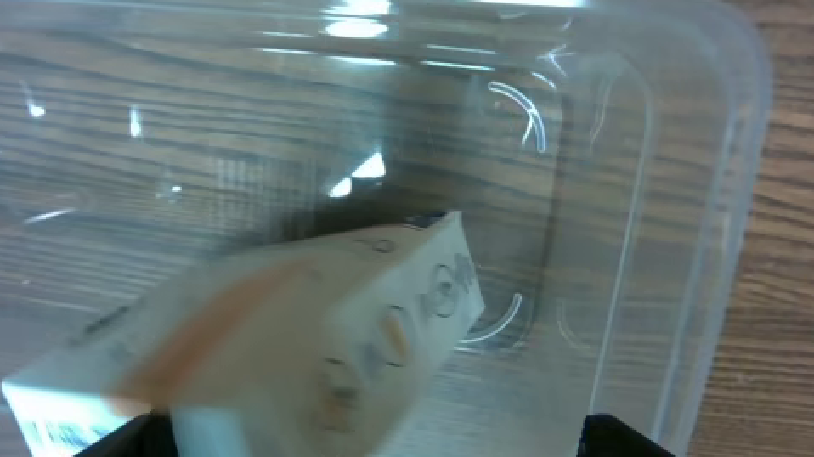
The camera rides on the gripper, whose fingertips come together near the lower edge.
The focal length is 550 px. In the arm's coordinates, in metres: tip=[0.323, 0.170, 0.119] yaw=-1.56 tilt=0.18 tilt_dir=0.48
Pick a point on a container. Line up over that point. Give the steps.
Container: pixel (189, 104)
Going straight down, the gripper lands at: (395, 248)
Gap right in the image: about -0.080 m
Gap up in the image: about 0.055 m
Image right, in the arm's axes = (cos(yaw), sin(yaw)) = (cos(-1.56), sin(-1.56)) = (0.011, -1.000)
Image up, in the arm's axes = (-sin(yaw), cos(yaw)) = (1.000, 0.011)
Move = gap right * image right + gap up * image up = -0.080 * (0.011, -1.000) + 0.055 * (1.000, 0.011) = (0.054, 0.081) m
New position = tip + move = (0.323, 0.170) + (0.054, 0.081) = (0.377, 0.251) m
Length of the move = sqrt(0.054^2 + 0.081^2) = 0.097 m
Lined up before moving (within 0.02 m)? 0.097 >= 0.02, so no
